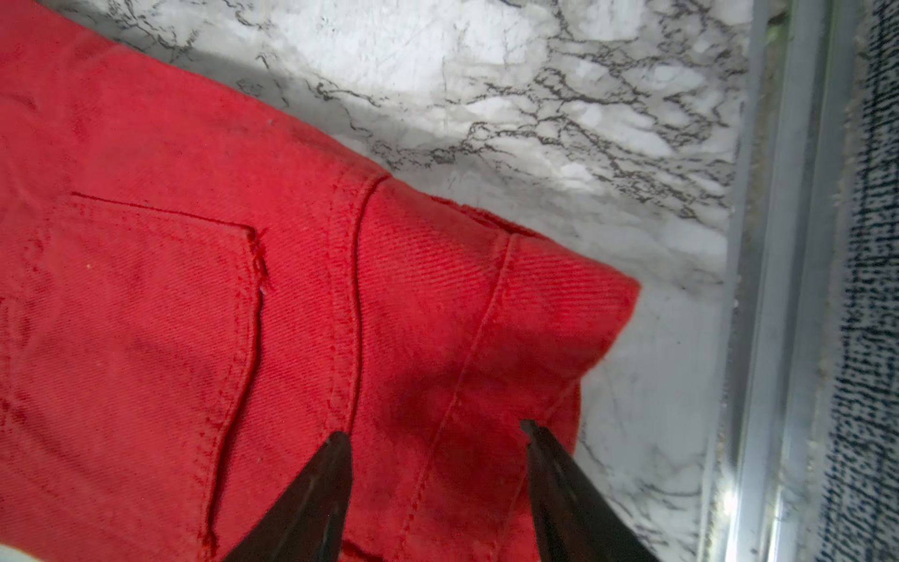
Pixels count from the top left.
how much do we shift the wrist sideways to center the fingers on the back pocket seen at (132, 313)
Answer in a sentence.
My estimate is 12.1 centimetres to the left.
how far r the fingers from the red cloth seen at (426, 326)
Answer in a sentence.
I'd put it at 3.6 centimetres.
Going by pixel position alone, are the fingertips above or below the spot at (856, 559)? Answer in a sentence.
In the camera image, the fingertips are above the spot at (856, 559).
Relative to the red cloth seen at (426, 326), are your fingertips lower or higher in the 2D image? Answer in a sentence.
In the 2D image, the fingertips appear lower than the red cloth seen at (426, 326).
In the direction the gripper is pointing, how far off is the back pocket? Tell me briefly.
4.0 centimetres from the fingertips.
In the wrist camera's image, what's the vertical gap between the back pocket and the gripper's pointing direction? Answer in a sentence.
It's 1.9 centimetres up.
